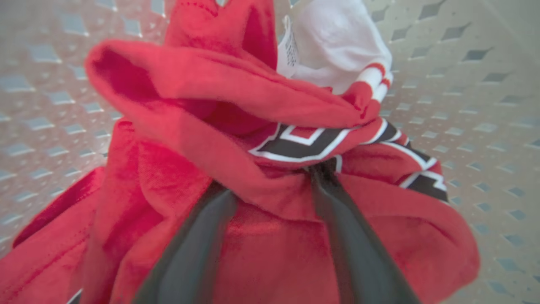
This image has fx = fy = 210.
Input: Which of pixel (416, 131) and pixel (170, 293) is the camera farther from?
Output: pixel (416, 131)
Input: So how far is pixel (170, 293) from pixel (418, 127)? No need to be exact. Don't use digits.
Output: one hundred forty-four millimetres
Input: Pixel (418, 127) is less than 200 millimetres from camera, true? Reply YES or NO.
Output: YES
